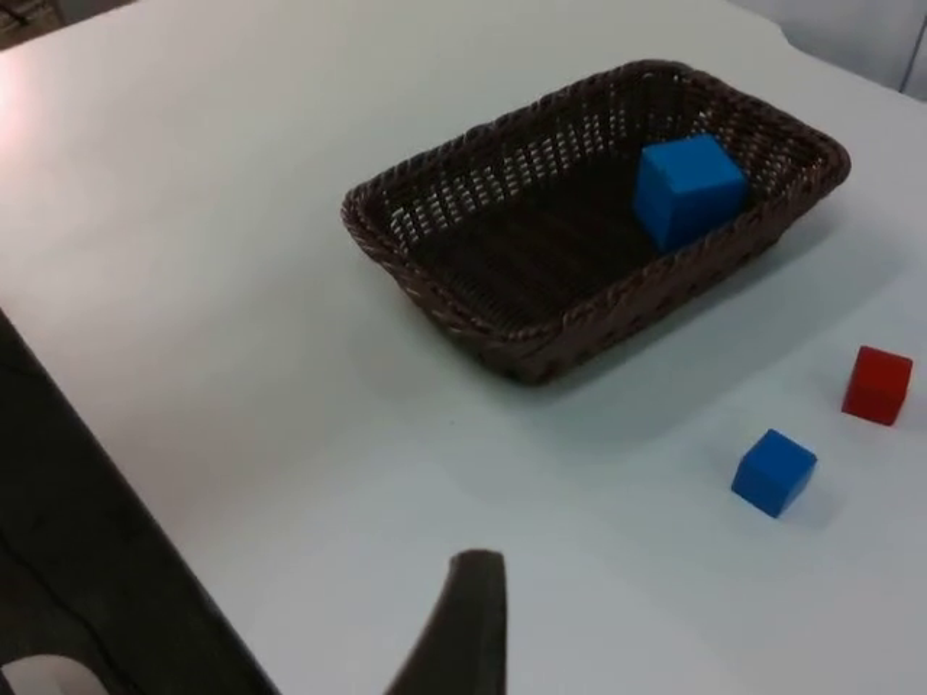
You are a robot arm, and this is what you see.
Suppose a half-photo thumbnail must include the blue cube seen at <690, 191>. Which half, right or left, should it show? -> right
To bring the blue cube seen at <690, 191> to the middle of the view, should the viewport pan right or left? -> right
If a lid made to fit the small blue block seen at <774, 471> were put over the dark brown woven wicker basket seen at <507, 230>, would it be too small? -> yes
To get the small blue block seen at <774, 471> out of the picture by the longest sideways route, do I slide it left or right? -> left
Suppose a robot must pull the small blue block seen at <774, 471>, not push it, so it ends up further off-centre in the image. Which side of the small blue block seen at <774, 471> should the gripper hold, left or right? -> right
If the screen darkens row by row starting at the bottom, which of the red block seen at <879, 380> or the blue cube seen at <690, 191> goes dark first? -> the red block
